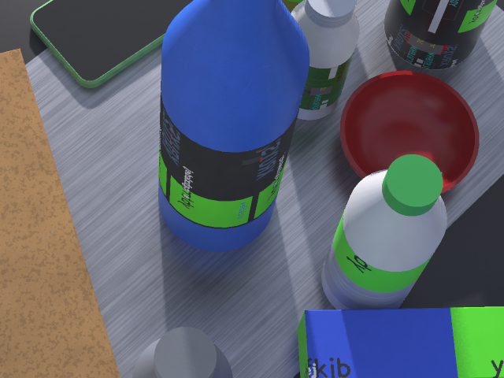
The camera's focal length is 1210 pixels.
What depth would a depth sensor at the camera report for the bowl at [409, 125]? Approx. 32.1 inches.
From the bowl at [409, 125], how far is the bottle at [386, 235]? Approx. 7.1 inches.
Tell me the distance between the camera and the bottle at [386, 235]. Approx. 25.7 inches.
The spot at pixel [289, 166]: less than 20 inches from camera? No.
